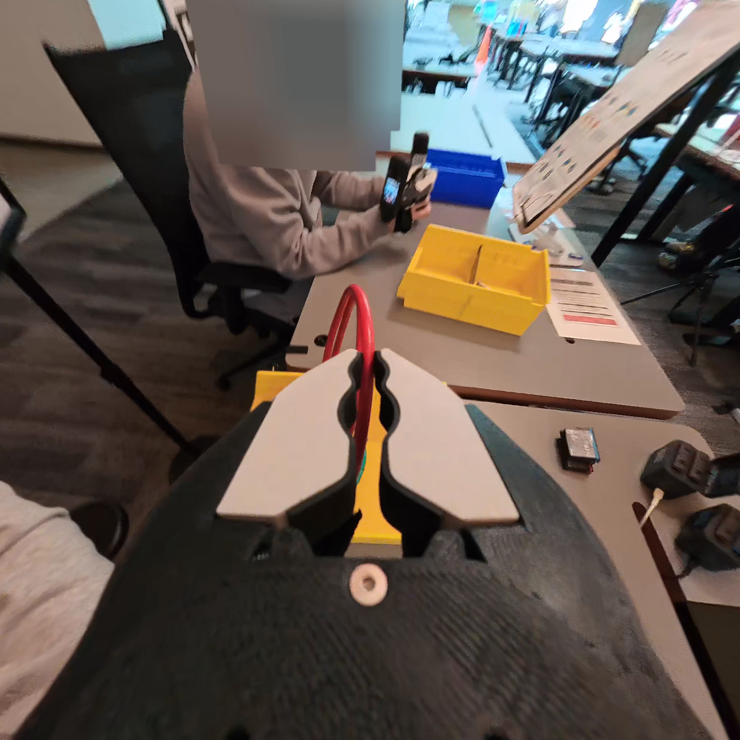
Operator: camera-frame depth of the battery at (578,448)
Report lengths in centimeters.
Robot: Approximately 47.8 cm.
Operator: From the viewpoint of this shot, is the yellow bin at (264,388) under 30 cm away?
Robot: no
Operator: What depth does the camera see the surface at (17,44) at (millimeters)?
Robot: Somewhere near 2516 mm.
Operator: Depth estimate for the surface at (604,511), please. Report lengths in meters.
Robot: Around 0.454 m.
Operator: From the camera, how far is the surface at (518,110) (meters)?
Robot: About 4.960 m.
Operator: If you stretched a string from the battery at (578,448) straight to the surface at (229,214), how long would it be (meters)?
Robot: My estimate is 0.840 m.
